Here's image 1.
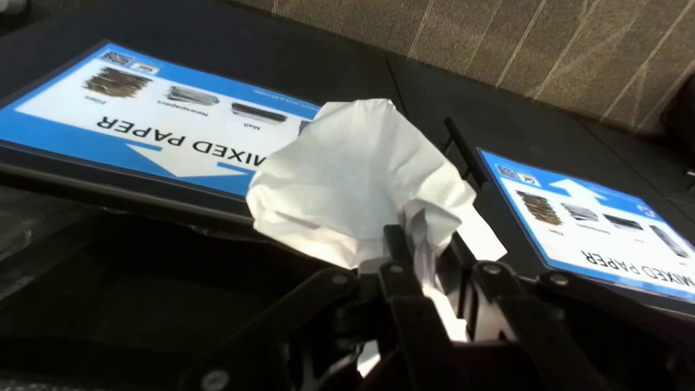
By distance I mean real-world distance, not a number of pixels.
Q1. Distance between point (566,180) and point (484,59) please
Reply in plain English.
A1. The distance is about 428 millimetres.

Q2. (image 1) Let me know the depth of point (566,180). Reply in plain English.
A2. The camera is 572 millimetres from point (566,180).

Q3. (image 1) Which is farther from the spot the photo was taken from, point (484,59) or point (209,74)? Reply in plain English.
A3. Point (484,59) lies farther out.

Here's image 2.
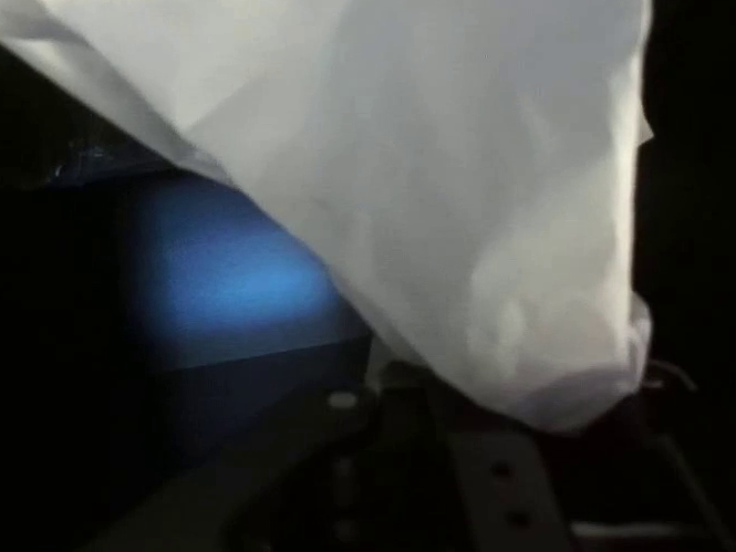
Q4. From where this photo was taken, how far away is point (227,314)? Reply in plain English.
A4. Depth: 664 millimetres.

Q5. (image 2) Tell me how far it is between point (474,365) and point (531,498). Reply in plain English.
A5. Estimated: 39 millimetres.

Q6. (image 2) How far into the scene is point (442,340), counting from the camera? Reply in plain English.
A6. 135 millimetres from the camera.

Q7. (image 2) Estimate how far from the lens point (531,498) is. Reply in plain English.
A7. The depth is 93 millimetres.

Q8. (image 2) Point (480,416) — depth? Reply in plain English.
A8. Estimated at 120 millimetres.

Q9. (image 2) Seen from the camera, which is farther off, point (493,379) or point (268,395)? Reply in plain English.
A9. That's point (268,395).

